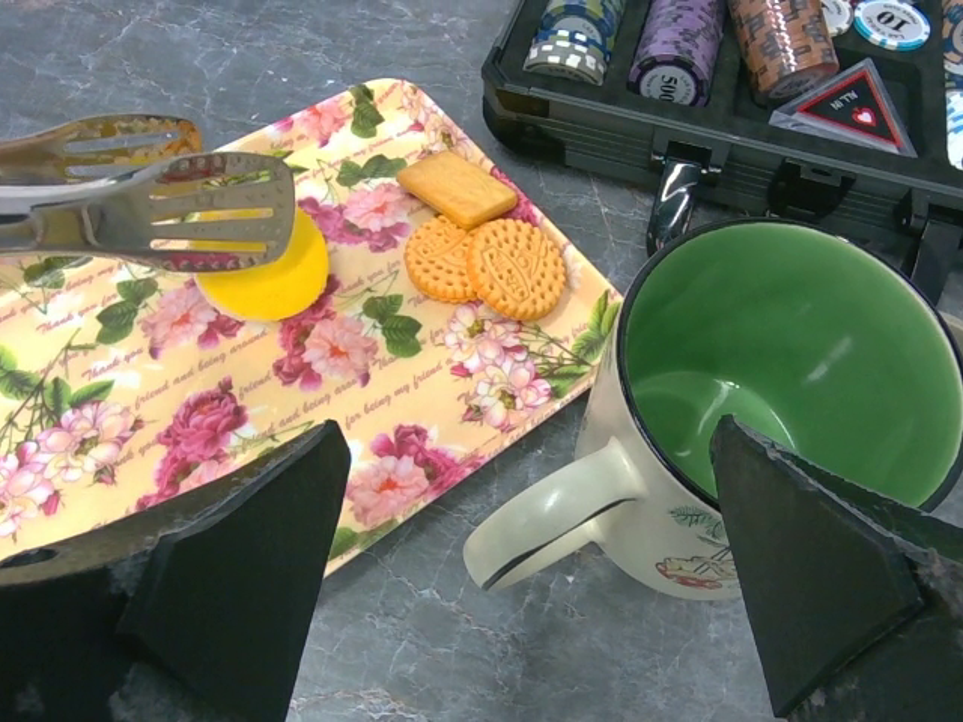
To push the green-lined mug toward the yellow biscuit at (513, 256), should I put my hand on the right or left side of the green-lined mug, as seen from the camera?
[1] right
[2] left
1
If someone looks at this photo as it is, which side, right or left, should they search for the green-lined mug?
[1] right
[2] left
1
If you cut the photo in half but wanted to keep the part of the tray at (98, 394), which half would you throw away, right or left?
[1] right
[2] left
1
